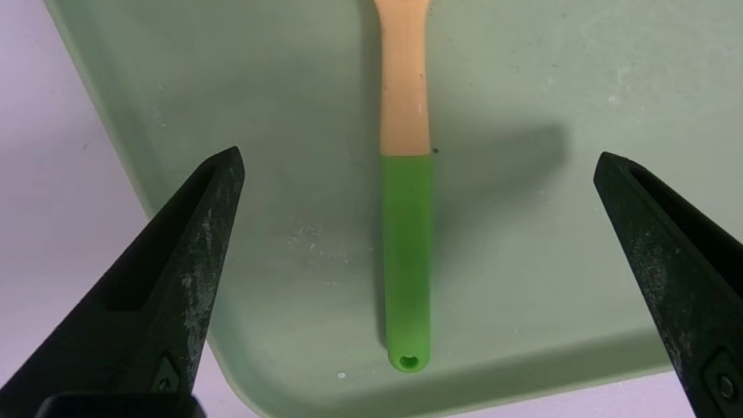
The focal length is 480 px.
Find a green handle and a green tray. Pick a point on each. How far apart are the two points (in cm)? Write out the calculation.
Green handle: pixel (407, 171), depth: about 13.2 cm
Green tray: pixel (638, 32), depth: about 13.1 cm
Difference across the image: about 7.5 cm
Depth difference = 13.2 - 13.1 = 0.1 cm
Straight-line distance = sqrt(difference across the image^2 + depth difference^2) = sqrt(7.5^2 + 0.1^2) = 7.5 cm
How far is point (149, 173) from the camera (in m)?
0.15
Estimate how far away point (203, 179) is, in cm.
10.7
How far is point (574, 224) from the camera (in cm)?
14.9
